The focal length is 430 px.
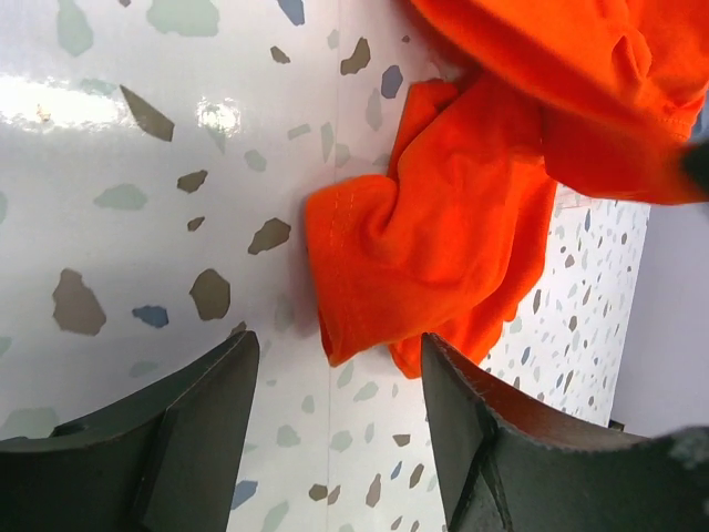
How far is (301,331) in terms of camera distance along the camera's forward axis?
183 mm

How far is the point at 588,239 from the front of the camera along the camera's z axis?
15.76 inches

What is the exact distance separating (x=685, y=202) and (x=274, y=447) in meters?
0.18

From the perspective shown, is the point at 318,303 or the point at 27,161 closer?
the point at 27,161

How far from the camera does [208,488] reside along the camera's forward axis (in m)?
0.10

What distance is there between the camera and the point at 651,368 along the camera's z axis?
58.6 centimetres

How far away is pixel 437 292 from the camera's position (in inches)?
7.12

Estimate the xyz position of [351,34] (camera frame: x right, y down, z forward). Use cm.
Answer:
(-0.4, -9.3, 17.0)

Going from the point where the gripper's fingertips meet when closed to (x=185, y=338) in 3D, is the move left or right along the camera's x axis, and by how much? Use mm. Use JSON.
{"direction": "left", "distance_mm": 52}

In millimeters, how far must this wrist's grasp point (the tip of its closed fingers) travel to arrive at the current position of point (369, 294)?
31

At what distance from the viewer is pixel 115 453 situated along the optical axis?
0.198 ft

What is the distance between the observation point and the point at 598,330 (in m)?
0.48

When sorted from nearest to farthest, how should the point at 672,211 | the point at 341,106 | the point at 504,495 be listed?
the point at 504,495 → the point at 341,106 → the point at 672,211

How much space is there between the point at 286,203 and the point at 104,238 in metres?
0.06

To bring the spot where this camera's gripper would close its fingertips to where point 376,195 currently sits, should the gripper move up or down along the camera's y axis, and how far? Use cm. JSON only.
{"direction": "up", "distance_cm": 5.4}

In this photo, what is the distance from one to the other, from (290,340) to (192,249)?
0.06 meters

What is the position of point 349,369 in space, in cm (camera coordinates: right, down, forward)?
(-0.6, 4.8, 20.8)

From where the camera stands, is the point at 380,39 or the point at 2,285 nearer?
the point at 2,285

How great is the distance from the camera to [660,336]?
0.57 m

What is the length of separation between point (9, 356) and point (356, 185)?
0.12 m

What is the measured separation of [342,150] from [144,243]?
0.281 ft

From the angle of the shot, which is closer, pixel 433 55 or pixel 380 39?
pixel 380 39

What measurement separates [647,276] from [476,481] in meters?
0.61

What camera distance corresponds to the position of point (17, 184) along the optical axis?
4.27 inches

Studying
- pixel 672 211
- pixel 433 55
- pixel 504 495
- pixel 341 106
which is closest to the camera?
pixel 504 495

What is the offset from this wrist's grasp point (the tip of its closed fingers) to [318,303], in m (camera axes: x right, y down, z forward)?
(-0.010, -0.010, 0.038)

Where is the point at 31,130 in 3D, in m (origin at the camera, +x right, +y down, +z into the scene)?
(-0.084, -0.035, 0.108)
